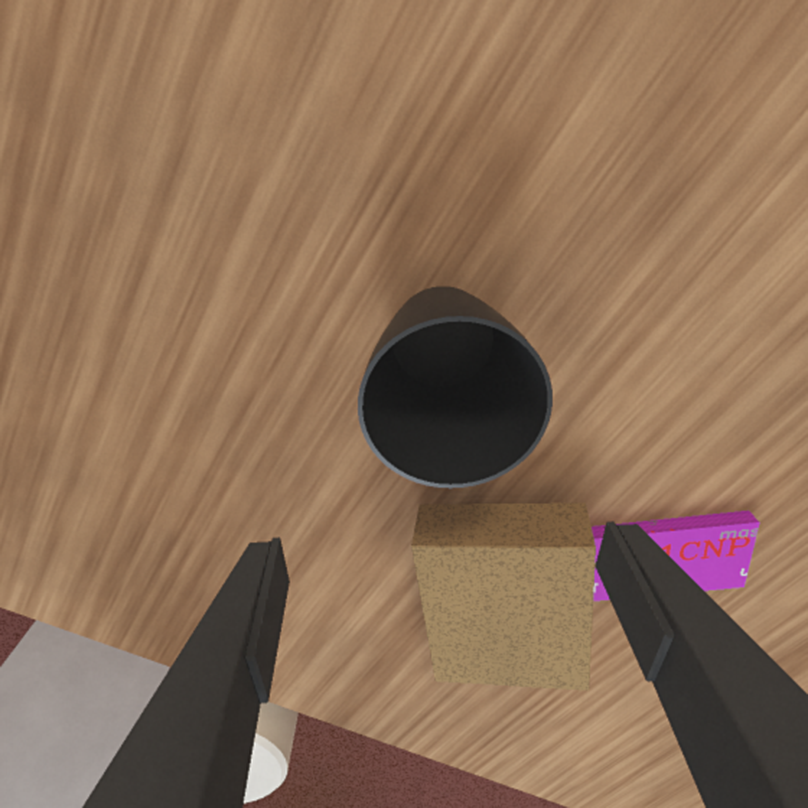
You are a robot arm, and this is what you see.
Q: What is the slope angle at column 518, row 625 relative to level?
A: 9 degrees
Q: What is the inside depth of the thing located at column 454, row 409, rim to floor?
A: 55 millimetres
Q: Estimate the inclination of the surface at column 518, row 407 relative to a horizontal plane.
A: 83 degrees
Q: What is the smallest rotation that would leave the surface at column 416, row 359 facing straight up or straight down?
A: 0 degrees
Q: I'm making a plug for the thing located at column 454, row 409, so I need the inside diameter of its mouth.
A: 54 millimetres
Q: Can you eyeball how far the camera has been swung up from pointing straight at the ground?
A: 28 degrees
